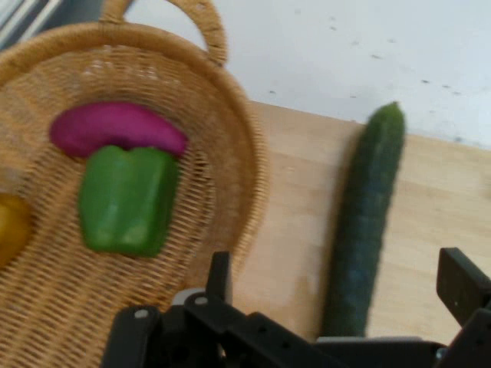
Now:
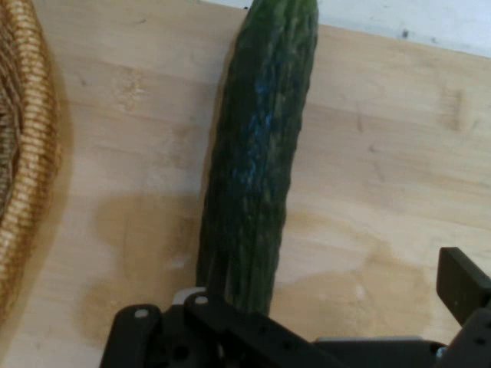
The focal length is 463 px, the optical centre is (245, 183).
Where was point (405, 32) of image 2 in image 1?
[458, 138]
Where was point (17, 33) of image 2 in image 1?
[253, 137]
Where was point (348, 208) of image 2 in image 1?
[423, 246]
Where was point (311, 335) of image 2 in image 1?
[399, 325]
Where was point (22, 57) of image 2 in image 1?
[256, 149]
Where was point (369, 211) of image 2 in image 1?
[436, 249]
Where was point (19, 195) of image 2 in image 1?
[254, 217]
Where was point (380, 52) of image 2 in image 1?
[442, 150]
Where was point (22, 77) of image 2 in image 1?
[256, 159]
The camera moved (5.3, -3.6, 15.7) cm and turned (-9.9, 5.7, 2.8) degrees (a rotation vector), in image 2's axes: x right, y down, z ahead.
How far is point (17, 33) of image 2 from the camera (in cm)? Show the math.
Match in image 1: (253, 137)
Lens distortion: small
With the camera's turn undone = (253, 137) rotated by (9.9, -5.7, -2.8) degrees = (202, 54)
Disparity in x = 202 - 17 = 185 px
Pixels from centre = 202 - 245 = -43 px
Depth = (focal length * move right - pixels from centre * move ahead) / disparity = (463 * 5.3 - (-43) * 15.7) / 185 = (2453.9 - (-675.1)) / 185 = 3129 / 185 = 16.9 cm
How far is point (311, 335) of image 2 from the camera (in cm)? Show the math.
Match in image 1: (399, 325)
Lens distortion: small
With the camera's turn undone = (399, 325) rotated by (9.9, -5.7, -2.8) degrees = (349, 232)
Disparity in y = 232 - 335 = -103 px
Pixels from centre = 232 - 183 = 49 px
Depth = (focal length * move down - pixels from centre * move ahead) / disparity = (463 * (-3.6) - 49 * 15.7) / (-103) = (-1666.8 - 769.3) / (-103) = -2436.1 / (-103) = 23.7 cm
